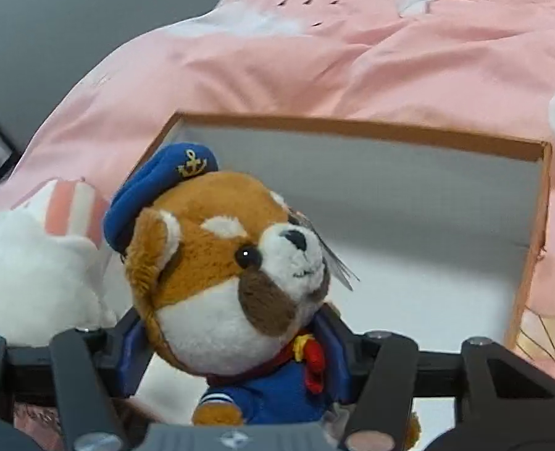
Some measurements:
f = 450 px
- Camera-to-pixel x=12, y=59 range? Tell me briefly.
- I'd estimate 112.5 cm.
- How far from the camera would you say the brown red-panda plush at x=231, y=274 is? Tell me briefly.
- Roughly 10.3 cm.
